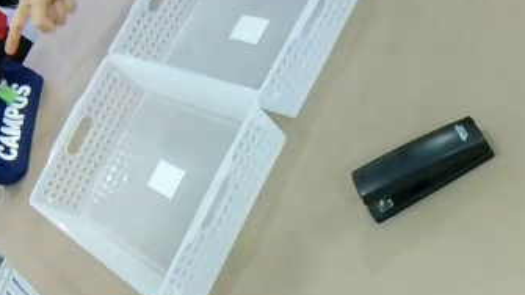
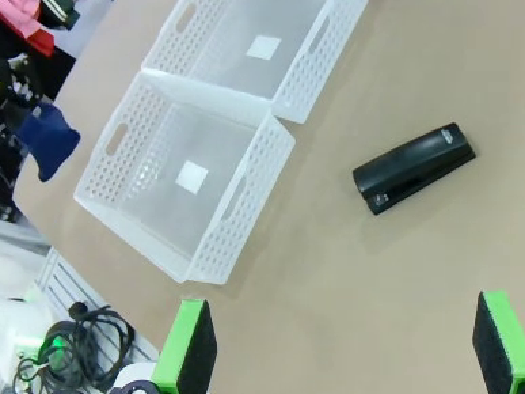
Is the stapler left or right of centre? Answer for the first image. Right
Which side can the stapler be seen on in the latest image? Right
